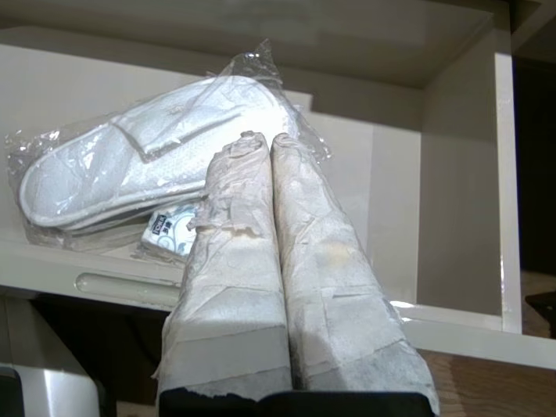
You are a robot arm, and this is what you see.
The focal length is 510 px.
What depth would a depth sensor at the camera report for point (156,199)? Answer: The depth is 17.7 inches.
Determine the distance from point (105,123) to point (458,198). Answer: That's roughly 13.4 inches.
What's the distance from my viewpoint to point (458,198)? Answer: The camera is 18.7 inches from point (458,198).
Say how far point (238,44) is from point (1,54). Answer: Approximately 10.3 inches.
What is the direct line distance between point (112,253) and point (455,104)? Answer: About 14.2 inches, straight-line.
